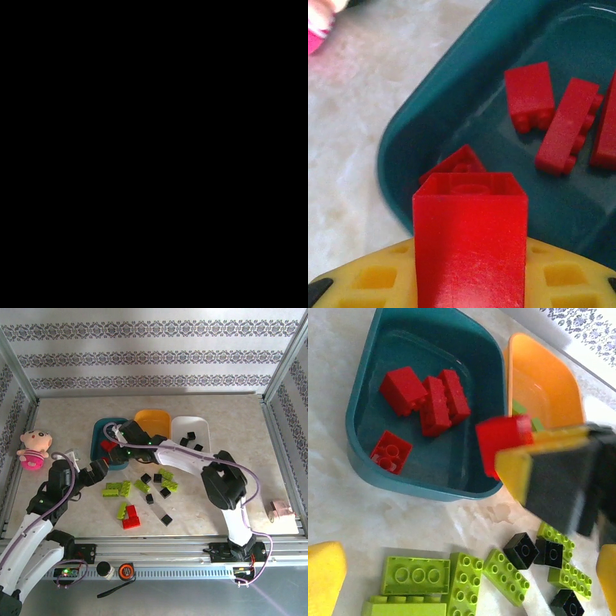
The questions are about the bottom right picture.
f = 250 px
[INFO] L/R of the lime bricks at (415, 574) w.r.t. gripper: left
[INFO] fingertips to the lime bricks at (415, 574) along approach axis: 96 mm
